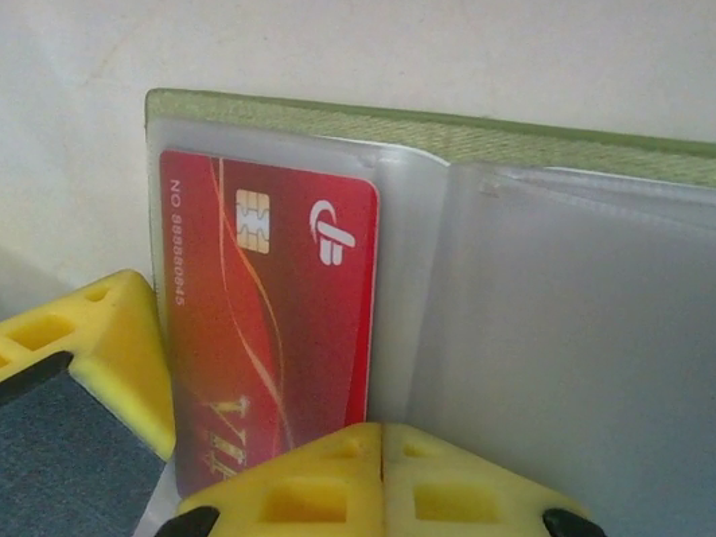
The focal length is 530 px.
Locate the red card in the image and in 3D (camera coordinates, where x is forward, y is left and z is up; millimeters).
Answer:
[271,329], at (101, 16, -11)

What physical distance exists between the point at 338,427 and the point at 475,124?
0.06 metres

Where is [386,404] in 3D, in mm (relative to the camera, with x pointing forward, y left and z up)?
(94, -5, -24)

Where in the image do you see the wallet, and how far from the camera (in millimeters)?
(485, 127), 80 millimeters

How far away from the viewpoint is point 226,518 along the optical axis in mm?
63

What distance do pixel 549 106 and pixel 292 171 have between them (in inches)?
1.66

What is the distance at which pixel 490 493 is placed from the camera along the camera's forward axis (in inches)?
2.76

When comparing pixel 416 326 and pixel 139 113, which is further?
pixel 139 113

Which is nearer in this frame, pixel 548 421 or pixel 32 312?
pixel 548 421

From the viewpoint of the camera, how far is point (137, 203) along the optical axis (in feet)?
0.44

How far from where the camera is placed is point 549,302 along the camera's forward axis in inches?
3.05

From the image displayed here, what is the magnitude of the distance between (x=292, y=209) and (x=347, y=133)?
0.02m

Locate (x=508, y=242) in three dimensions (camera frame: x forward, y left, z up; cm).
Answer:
(7.9, -2.3, 0.4)

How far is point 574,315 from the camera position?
7.6 centimetres

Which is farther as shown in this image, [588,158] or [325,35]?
[325,35]

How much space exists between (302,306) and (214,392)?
0.114 ft

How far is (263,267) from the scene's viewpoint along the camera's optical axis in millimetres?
99

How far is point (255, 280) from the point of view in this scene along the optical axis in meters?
0.10

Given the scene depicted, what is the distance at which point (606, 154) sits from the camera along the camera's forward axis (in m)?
0.07
